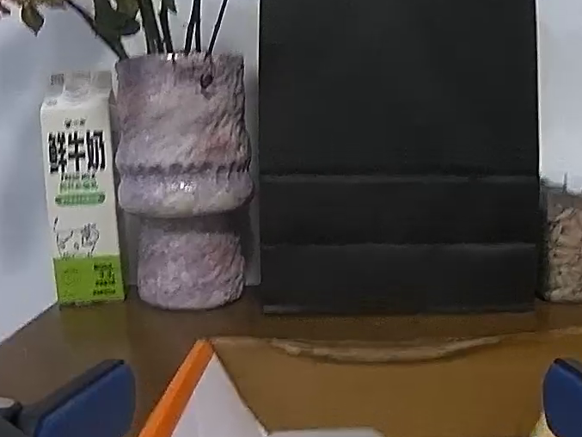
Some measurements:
Suppose two grippers wait at opposite side edges of the image. Which one, left or right, has the shorter reach to the vase?
A. right
B. left

B

If someone blew on the vase from the side facing away from the middle of the photo, which way would it drift in the image, right or left?
A. left
B. right

B

For the box seen at 457,408 to come late in a sideways sweep across the picture, which side should the sweep start on, left or right?
A. right
B. left

B

